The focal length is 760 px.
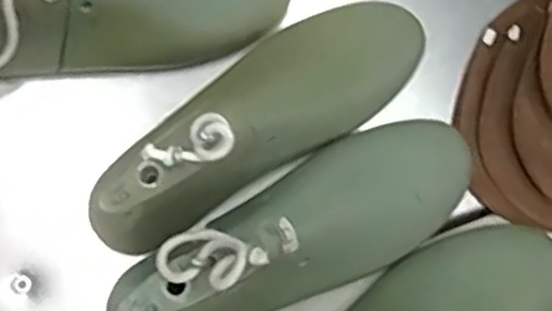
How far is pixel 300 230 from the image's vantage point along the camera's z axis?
437 millimetres

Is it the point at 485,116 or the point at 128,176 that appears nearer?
the point at 128,176

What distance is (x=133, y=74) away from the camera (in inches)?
20.40

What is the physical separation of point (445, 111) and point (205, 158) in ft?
0.654

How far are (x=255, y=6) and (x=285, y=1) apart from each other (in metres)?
0.026

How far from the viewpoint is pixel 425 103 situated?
0.546 m

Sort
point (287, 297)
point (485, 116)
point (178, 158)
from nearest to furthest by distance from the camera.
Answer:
1. point (178, 158)
2. point (287, 297)
3. point (485, 116)

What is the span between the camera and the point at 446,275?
491 millimetres

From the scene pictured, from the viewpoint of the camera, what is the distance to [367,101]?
505 millimetres

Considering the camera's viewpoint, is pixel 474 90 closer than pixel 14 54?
No

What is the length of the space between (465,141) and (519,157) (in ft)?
0.115

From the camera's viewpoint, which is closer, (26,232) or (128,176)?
(128,176)

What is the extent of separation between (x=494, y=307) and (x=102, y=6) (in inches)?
12.03

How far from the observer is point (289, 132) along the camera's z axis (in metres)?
0.466

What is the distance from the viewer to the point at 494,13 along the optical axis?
56.4 centimetres

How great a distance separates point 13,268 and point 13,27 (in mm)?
155

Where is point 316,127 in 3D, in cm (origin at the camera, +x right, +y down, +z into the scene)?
(2.5, -1.8, 48.2)

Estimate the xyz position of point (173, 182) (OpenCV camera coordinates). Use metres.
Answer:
(-0.059, 0.015, 0.433)

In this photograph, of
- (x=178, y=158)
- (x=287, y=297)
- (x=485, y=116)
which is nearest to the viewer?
(x=178, y=158)

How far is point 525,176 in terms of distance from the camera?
52.5cm

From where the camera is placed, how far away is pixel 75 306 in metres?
0.482

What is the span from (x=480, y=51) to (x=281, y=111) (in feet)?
0.585

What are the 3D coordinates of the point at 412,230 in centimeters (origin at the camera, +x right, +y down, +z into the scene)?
(8.5, 4.8, 49.7)
